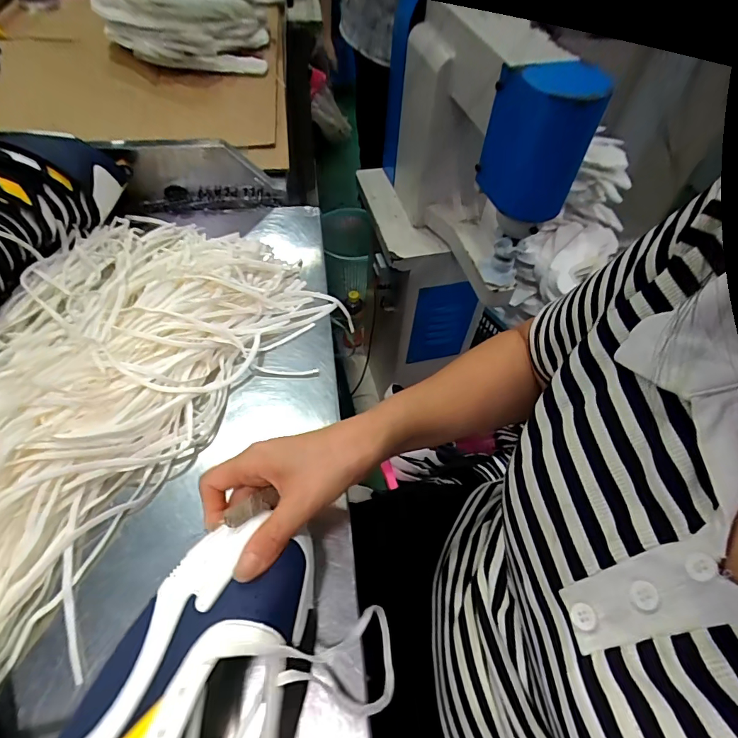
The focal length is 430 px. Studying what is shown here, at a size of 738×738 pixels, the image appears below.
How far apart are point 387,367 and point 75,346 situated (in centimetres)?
77.9

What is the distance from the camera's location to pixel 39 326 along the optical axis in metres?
0.460

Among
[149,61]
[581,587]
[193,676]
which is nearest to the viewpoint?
[581,587]

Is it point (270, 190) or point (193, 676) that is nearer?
point (193, 676)

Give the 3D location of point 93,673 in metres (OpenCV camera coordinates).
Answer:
(-0.200, 0.221, 0.312)

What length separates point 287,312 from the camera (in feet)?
1.660

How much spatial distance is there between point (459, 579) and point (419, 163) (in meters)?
0.686

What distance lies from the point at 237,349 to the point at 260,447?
0.205 metres

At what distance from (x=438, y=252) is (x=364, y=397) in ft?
2.119

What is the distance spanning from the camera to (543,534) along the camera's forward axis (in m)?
0.226

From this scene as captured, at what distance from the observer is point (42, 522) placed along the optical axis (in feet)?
1.154

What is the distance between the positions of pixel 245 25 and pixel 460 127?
0.539m

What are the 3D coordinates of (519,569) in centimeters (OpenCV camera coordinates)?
(8.5, 11.3, 24.2)

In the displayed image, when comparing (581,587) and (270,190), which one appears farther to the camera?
(270,190)

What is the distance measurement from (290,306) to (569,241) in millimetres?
927

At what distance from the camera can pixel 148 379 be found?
0.406 m

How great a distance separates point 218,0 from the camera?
0.786 metres

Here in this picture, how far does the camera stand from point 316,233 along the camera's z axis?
0.717 meters

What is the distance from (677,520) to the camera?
0.615ft

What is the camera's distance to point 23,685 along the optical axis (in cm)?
29.9

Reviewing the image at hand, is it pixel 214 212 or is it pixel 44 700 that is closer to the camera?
pixel 44 700

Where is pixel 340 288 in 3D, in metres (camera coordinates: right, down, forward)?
(-0.113, -0.316, 1.688)

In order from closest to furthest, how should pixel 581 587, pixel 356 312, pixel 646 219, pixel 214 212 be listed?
pixel 581 587
pixel 214 212
pixel 356 312
pixel 646 219
